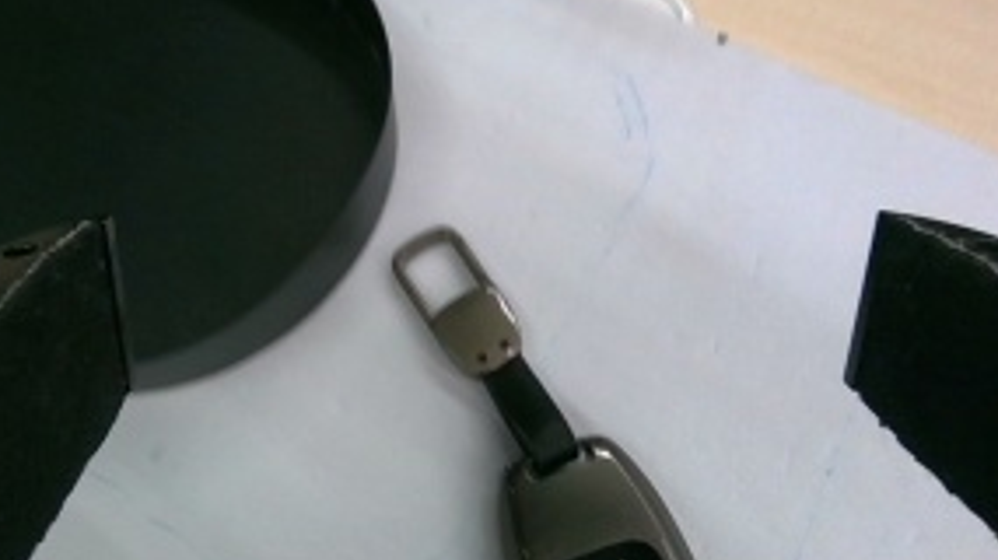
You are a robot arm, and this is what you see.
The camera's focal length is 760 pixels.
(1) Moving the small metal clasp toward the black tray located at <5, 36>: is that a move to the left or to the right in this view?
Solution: left
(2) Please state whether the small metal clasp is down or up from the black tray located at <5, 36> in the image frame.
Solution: down
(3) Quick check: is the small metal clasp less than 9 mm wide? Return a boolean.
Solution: False
